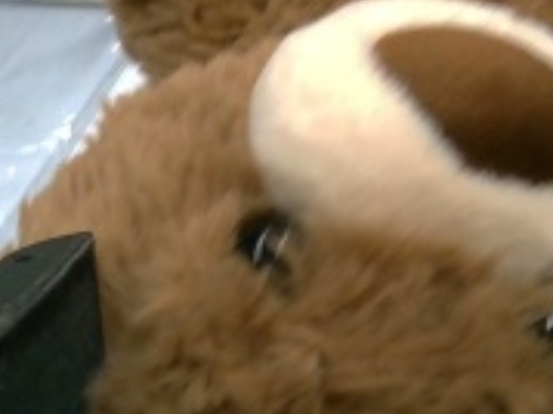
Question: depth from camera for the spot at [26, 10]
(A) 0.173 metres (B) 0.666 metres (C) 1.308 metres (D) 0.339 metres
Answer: (D) 0.339 metres

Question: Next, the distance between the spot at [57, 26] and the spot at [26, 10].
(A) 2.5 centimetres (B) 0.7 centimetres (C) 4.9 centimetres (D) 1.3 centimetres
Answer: (A) 2.5 centimetres

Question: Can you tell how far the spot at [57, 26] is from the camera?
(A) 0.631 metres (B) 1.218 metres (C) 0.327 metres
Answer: (C) 0.327 metres

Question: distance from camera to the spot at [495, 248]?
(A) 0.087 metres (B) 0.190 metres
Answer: (A) 0.087 metres

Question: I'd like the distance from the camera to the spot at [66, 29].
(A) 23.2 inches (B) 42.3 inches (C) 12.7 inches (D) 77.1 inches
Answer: (C) 12.7 inches

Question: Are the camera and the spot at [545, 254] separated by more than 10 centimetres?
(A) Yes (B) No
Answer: (B) No

